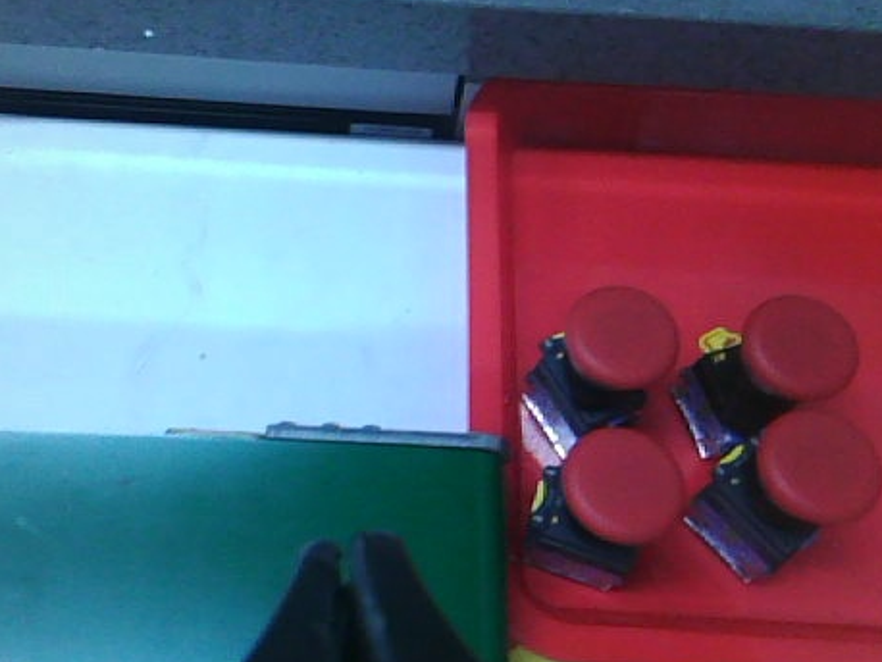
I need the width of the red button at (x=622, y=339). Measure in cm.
That'd be about 3.6 centimeters.
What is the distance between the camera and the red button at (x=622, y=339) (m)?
Roughly 0.315 meters.
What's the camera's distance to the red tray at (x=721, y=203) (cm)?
About 42.7 centimeters.
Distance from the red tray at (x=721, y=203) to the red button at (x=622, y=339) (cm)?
Somewhere around 14.9 centimeters.
